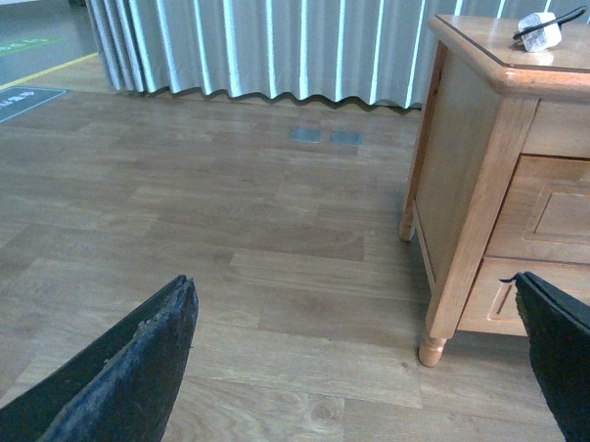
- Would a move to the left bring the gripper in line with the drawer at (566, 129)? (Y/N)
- N
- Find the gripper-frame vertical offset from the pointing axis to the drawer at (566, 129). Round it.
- Go 6 cm down.
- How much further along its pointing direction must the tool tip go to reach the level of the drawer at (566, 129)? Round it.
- I'd say 32 cm.
